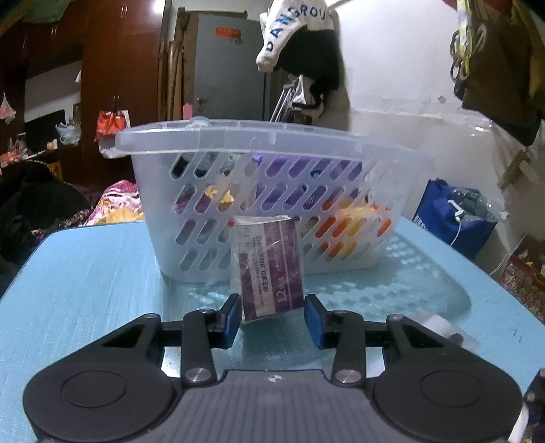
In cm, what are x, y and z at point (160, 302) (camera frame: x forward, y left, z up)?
(19.0, 9.2, -4.9)

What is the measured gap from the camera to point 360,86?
1030 mm

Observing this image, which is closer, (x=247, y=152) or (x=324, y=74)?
(x=247, y=152)

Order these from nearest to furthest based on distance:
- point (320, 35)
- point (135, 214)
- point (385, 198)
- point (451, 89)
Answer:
point (385, 198) < point (451, 89) < point (135, 214) < point (320, 35)

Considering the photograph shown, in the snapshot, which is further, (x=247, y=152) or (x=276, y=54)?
(x=276, y=54)

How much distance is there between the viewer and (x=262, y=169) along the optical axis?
17.3 cm

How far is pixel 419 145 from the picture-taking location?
0.791 meters

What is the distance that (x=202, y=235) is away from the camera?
0.197 metres

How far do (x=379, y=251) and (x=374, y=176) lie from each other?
0.312ft

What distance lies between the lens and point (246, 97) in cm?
236.2

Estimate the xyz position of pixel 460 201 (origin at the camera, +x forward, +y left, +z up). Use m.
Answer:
(0.594, -0.555, 0.120)

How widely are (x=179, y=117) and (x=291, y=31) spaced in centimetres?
176.3

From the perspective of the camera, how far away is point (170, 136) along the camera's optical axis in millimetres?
141

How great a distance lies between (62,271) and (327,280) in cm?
27.9

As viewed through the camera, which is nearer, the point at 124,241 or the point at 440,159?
the point at 124,241

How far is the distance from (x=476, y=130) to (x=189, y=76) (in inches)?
99.90

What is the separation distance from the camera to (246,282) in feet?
0.503

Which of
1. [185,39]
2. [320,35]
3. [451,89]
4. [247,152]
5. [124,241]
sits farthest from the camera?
[185,39]

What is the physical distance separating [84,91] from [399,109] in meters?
2.479

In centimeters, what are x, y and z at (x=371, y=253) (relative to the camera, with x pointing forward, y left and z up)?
(25.8, -10.6, -1.2)

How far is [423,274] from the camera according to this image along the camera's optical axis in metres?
0.258

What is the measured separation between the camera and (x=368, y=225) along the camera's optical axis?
0.765 feet

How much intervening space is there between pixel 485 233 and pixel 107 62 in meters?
2.778
